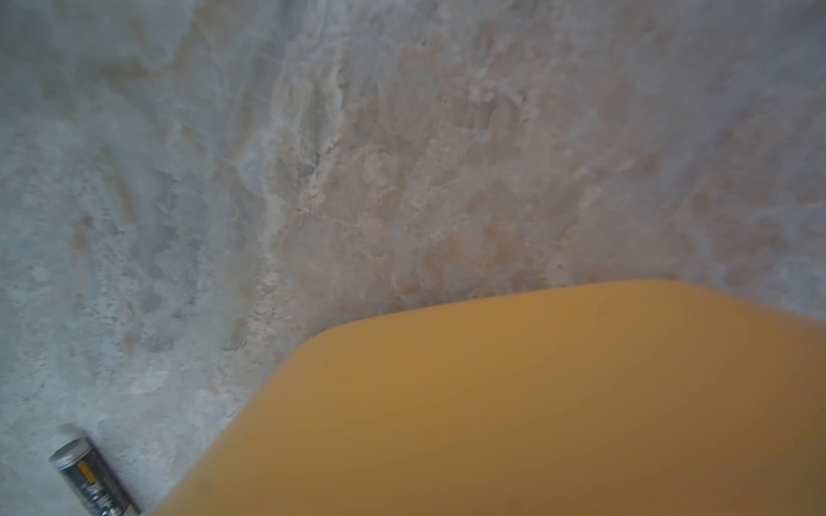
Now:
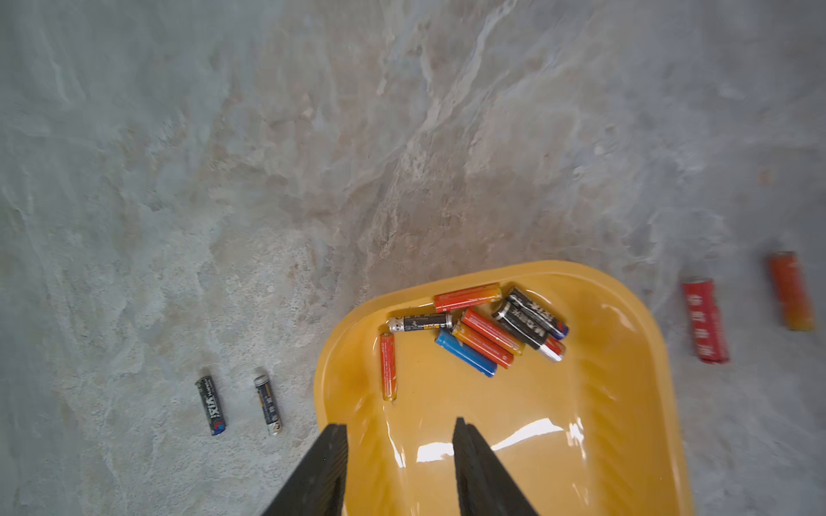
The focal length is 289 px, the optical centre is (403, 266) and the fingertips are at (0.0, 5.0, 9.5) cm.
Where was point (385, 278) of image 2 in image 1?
[315, 262]
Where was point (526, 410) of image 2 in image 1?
out of view
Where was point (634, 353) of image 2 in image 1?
out of view
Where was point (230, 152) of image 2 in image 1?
out of view
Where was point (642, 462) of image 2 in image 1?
out of view
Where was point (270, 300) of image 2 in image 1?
[49, 300]
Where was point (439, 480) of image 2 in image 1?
out of view
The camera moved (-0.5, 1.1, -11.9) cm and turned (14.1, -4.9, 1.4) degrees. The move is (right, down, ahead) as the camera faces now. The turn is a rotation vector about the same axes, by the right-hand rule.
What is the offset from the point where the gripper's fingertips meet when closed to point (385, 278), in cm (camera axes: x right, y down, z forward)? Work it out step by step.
Same point in image 1: (315, 262)
Lens distortion: small
Without the rotation = (315, 262) rotated by (-14.1, 4.9, -1.4) degrees = (340, 336)
Parallax in y = 336 - 278 = 58 px
Pixels from centre = 336 - 266 = 70 px
Depth = (focal length * move down - pixels from centre * move ahead) / parallax = (289 * 1.1 - 70 * (-11.9)) / 58 = (317.9 - (-833)) / 58 = 1150.9 / 58 = 19.8 cm
Right of the camera = (x - centre x) * depth / focal length = (385 - 403) * 19.8 / 289 = -1.2 cm
Down from the camera = (y - centre y) * depth / focal length = (278 - 266) * 19.8 / 289 = 0.8 cm
From the fingertips = (right, down, depth) - fingertips = (-1.2, 0.8, 19.8) - (0.0, 5.0, 9.5) = (-1.2, -4.2, 10.3) cm
Between the fingers? no
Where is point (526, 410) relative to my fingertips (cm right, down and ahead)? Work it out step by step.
Same point in image 1: out of view, so can't triangulate
Depth ≈ 19.0 cm
Right of the camera ≈ 8.1 cm
Down from the camera ≈ 8.8 cm
From the fingertips = (right, down, depth) - fingertips = (8.1, 8.8, 19.0) - (0.0, 5.0, 9.5) = (8.1, 3.8, 9.5) cm
Between the fingers? no
